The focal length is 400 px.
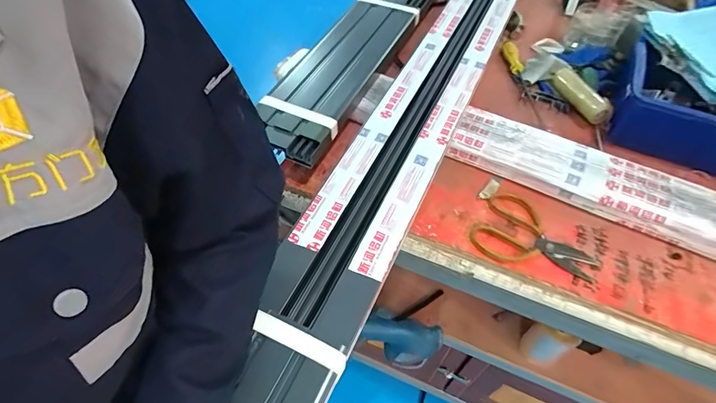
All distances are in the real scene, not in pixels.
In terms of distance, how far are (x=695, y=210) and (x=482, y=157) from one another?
304 millimetres

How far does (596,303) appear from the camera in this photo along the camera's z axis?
1.774ft

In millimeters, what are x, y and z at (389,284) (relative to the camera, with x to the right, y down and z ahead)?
(68, 180, 863)

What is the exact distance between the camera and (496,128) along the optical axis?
2.204ft

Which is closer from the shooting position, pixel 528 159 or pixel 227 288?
pixel 227 288

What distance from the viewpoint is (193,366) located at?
1.075ft

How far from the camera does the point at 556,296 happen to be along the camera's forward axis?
55.9cm

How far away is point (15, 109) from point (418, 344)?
0.65 metres

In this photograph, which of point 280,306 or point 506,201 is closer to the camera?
point 280,306

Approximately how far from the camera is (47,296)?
193 mm

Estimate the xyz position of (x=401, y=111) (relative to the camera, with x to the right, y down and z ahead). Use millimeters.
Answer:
(73, -152, 673)

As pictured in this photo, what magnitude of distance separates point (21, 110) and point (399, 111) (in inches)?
22.15

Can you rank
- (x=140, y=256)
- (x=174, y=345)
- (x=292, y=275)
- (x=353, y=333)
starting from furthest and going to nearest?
(x=292, y=275) → (x=353, y=333) → (x=174, y=345) → (x=140, y=256)

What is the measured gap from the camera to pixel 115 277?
21.4cm

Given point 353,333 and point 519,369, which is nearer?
point 353,333

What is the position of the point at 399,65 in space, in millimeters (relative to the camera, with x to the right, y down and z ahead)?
(88, -287, 846)

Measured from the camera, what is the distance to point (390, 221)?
1.740ft

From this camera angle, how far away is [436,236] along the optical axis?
1.957ft

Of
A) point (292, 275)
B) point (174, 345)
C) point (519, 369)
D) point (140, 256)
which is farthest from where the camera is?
point (519, 369)

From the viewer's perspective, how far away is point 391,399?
113.5cm

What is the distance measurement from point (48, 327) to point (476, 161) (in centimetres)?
59.9

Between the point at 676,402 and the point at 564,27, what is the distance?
781mm

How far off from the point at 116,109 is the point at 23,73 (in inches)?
1.71
